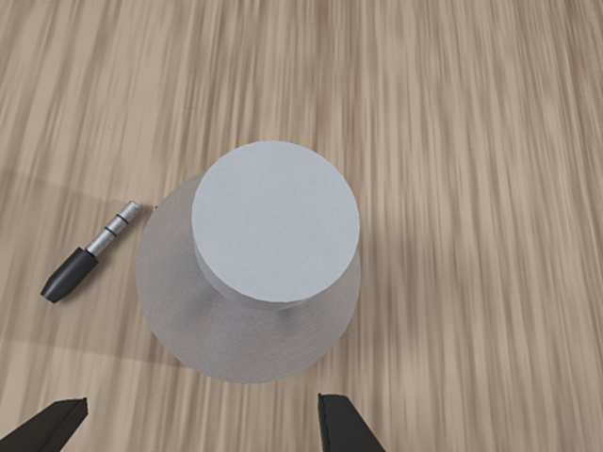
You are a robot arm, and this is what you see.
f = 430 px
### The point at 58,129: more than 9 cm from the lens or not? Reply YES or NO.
YES

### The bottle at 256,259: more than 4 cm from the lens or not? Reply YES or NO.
YES

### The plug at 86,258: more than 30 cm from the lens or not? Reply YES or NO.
NO

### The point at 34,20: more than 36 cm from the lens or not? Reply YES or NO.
NO

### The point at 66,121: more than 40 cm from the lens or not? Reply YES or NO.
NO

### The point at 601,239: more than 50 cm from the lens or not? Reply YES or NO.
NO

